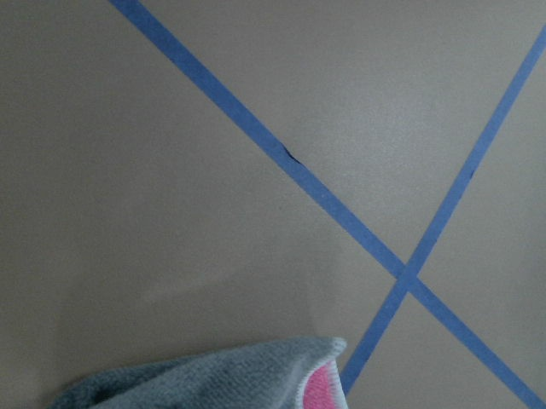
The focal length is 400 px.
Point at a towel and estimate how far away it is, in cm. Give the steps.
Position in the image: (288, 374)
Endpoints: (98, 373), (338, 373)
Apparent size = 338 - 98 = 240 px
Actual size ≈ 11.7 cm
Depth = focal length * actual size / apparent size = 400 * 11.7 / 240 = 19.5 cm
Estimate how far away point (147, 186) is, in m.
0.181
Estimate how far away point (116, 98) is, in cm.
17.8
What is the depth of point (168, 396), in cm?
16.8
